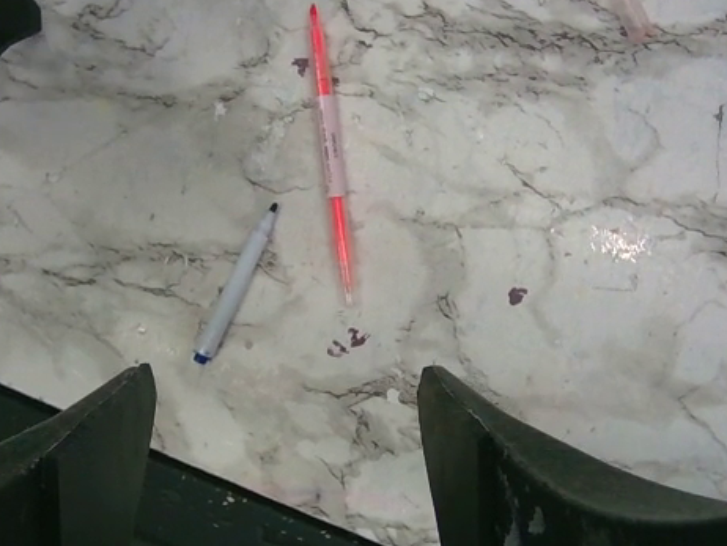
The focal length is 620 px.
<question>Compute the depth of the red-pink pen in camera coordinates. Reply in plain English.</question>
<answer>Seen from the camera, the red-pink pen lies at a depth of 29.7 cm.</answer>
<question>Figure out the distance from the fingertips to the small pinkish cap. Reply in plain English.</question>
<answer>The straight-line distance between the gripper tips and the small pinkish cap is 25.4 cm.</answer>
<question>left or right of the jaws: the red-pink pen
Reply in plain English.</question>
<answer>To grasp the red-pink pen, the jaws have to slide right.</answer>
